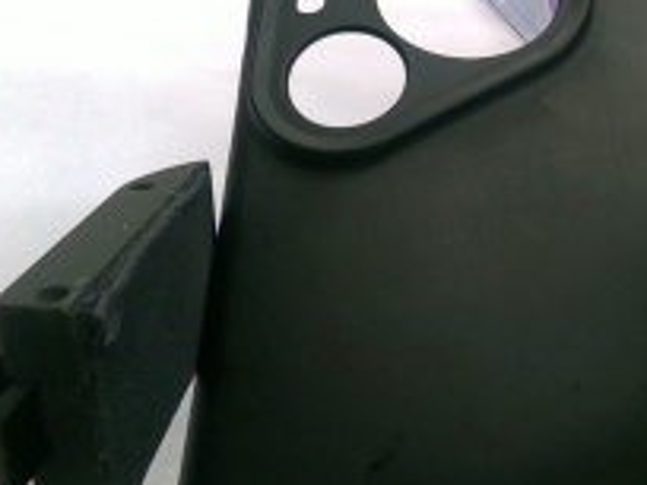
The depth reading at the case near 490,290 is 8 cm.
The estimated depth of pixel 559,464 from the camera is 7 cm.
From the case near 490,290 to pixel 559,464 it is 2 cm.
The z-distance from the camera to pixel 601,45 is 9 cm.
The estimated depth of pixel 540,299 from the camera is 8 cm.
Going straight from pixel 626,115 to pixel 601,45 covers 1 cm.
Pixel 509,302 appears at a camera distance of 8 cm.
